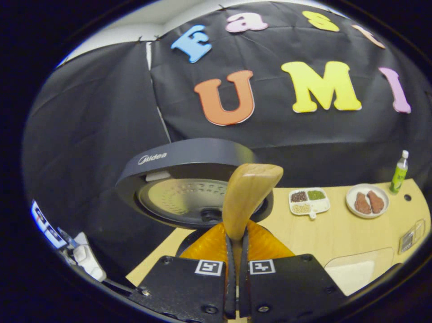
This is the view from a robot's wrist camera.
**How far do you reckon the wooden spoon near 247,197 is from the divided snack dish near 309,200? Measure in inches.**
20.7 inches

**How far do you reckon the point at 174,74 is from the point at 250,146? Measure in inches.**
23.3 inches

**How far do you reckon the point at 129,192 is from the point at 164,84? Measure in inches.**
28.1 inches

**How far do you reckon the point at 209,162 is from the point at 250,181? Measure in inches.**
1.5 inches

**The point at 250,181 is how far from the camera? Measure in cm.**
8.5 centimetres

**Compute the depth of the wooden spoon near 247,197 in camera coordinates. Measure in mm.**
90 millimetres

